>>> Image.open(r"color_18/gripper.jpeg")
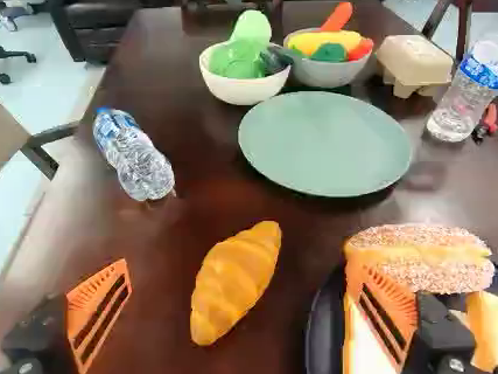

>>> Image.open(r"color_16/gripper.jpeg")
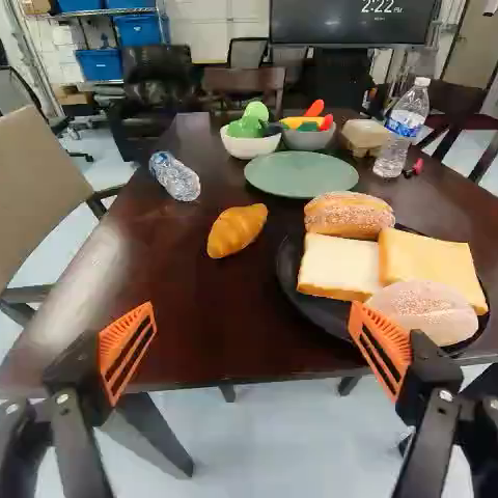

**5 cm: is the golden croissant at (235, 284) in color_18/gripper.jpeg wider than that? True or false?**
true

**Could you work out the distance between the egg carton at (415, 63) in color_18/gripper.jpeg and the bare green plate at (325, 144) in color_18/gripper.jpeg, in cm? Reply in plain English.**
distance from the egg carton at (415, 63) in color_18/gripper.jpeg to the bare green plate at (325, 144) in color_18/gripper.jpeg is roughly 23.7 cm

